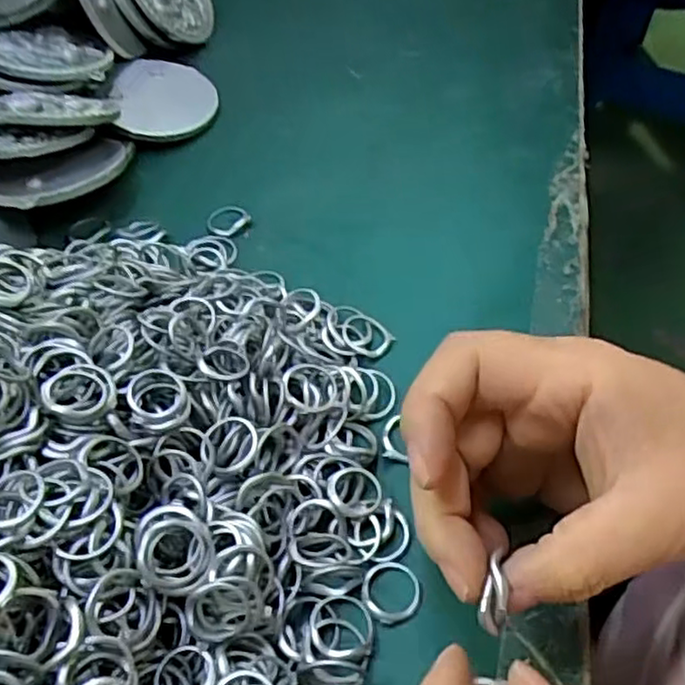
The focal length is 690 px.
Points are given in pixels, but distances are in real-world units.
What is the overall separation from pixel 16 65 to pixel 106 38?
0.06 metres

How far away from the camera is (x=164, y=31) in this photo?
45.5cm

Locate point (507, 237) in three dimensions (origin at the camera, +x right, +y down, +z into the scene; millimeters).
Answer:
(81, -52, 341)

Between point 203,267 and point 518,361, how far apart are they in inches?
7.79

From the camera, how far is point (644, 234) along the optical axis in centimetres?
129.7

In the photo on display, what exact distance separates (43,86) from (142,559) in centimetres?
28.8

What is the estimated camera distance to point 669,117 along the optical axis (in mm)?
1314

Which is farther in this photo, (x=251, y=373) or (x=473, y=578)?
(x=251, y=373)

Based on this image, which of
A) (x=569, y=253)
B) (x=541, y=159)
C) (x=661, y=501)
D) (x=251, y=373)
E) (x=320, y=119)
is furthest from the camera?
(x=320, y=119)

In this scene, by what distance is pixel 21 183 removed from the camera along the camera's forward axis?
0.36m

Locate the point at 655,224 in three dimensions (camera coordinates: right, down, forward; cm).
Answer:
(58.6, -22.1, 128.8)

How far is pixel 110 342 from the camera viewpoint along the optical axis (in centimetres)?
26.8

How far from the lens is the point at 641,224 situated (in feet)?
4.20

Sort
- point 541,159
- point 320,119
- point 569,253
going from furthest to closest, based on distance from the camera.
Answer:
point 320,119 → point 541,159 → point 569,253

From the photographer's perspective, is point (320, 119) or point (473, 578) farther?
point (320, 119)

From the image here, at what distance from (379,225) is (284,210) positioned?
0.178ft

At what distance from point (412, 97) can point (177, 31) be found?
16.0 centimetres

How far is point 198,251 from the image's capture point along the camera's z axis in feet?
1.14

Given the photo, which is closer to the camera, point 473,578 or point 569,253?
point 473,578

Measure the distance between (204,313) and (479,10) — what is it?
1.049 feet

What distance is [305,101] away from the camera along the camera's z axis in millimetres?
443

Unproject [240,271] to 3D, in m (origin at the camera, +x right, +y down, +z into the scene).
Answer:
(-0.050, -0.035, 0.343)

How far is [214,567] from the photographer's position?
218mm
